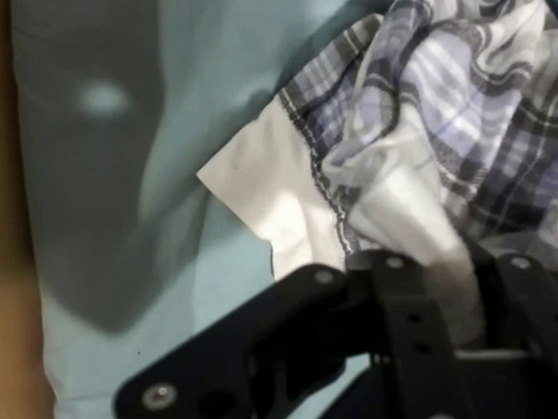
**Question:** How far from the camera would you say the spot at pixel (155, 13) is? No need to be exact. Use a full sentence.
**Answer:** The z-distance from the camera to the spot at pixel (155, 13) is 29cm.

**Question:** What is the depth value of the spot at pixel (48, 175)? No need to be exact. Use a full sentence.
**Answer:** From the viewpoint of this photo, the spot at pixel (48, 175) is 30cm away.

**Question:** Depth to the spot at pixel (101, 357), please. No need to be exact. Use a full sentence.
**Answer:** The distance from the camera to the spot at pixel (101, 357) comes out to 34cm.

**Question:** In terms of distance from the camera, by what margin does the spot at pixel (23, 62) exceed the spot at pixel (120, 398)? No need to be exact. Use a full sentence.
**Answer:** Relative to the spot at pixel (120, 398), the spot at pixel (23, 62) is further back by 19cm.

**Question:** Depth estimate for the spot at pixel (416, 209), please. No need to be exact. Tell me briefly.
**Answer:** The spot at pixel (416, 209) is at a depth of 13cm.

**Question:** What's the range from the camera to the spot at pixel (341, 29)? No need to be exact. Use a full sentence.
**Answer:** The distance between the lens and the spot at pixel (341, 29) is 29cm.

